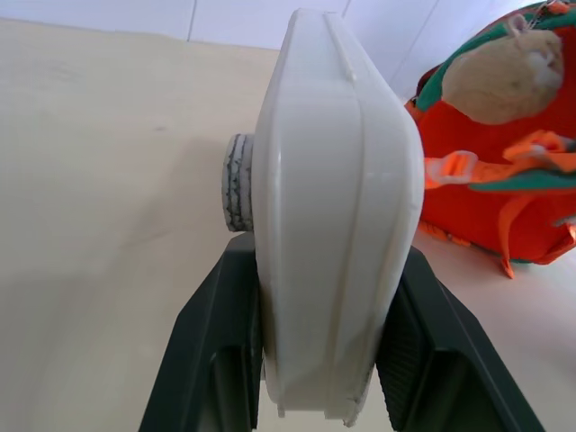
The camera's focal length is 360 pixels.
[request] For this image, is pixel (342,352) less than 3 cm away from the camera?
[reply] no
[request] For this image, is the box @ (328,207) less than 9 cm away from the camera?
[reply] yes
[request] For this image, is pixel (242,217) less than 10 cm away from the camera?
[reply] yes
